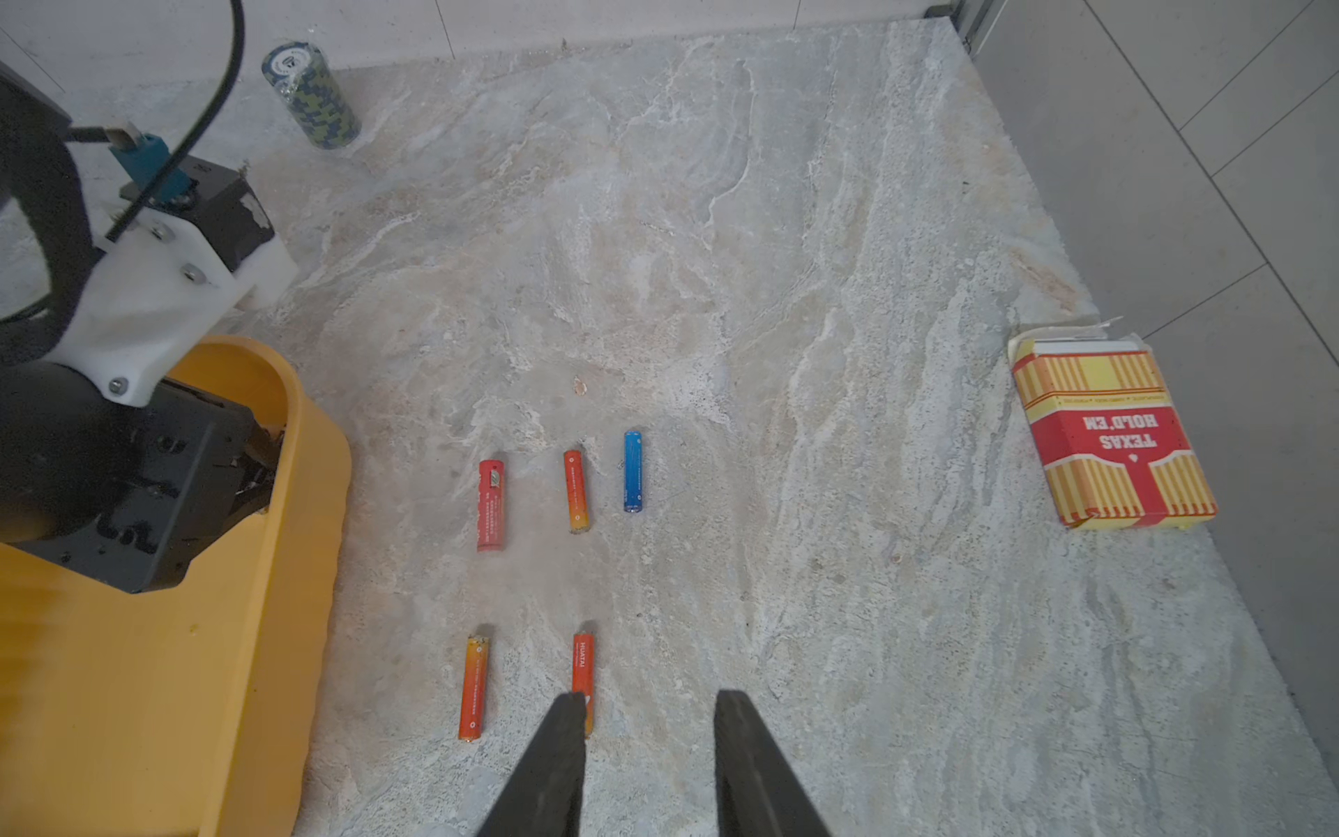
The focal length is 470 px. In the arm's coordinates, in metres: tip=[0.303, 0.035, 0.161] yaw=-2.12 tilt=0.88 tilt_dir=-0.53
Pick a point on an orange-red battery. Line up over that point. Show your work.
Orange-red battery: pixel (476, 649)
Spot straight below the gripper: (658, 685)
Offset right in the image: about -0.091 m
Offset up in the image: about 0.015 m
Image right, in the arm's axes = (cos(yaw), sin(yaw)) = (cos(-2.12), sin(-2.12)) = (-0.522, -0.853)
Image up, in the arm's axes = (-sin(yaw), cos(yaw)) = (0.853, -0.522)
Move = offset right * image right + offset up * image up = -0.091 * (-0.522, -0.853) + 0.015 * (0.853, -0.522) = (0.060, 0.070) m
New position = tip + move = (0.303, 0.035) + (0.060, 0.070) = (0.363, 0.105) m
Distance to move = sqrt(0.060^2 + 0.070^2) = 0.092 m
Lined up before the move (within 0.02 m)? 0.092 >= 0.02, so no
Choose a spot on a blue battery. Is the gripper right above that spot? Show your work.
Blue battery: pixel (630, 437)
Spot straight below the gripper: (658, 685)
Offset right in the image: about -0.016 m
Offset up in the image: about 0.122 m
Image right, in the arm's axes = (cos(yaw), sin(yaw)) = (cos(-2.12), sin(-2.12)) = (-0.522, -0.853)
Image up, in the arm's axes = (-sin(yaw), cos(yaw)) = (0.853, -0.522)
Move = offset right * image right + offset up * image up = -0.016 * (-0.522, -0.853) + 0.122 * (0.853, -0.522) = (0.112, -0.050) m
New position = tip + move = (0.303, 0.035) + (0.112, -0.050) = (0.415, -0.015) m
Distance to move = sqrt(0.112^2 + (-0.050)^2) = 0.123 m
Lined up (within 0.02 m)? 0.123 >= 0.02, so no
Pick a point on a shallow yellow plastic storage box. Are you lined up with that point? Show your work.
Shallow yellow plastic storage box: pixel (155, 690)
Spot straight below the gripper: (658, 685)
Offset right in the image: about -0.253 m
Offset up in the image: about -0.004 m
Image right, in the arm's axes = (cos(yaw), sin(yaw)) = (cos(-2.12), sin(-2.12)) = (-0.522, -0.853)
Image up, in the arm's axes = (-sin(yaw), cos(yaw)) = (0.853, -0.522)
Move = offset right * image right + offset up * image up = -0.253 * (-0.522, -0.853) + (-0.004) * (0.853, -0.522) = (0.129, 0.218) m
New position = tip + move = (0.303, 0.035) + (0.129, 0.218) = (0.432, 0.253) m
Distance to move = sqrt(0.129^2 + 0.218^2) = 0.253 m
Lined up (within 0.02 m)? 0.253 >= 0.02, so no
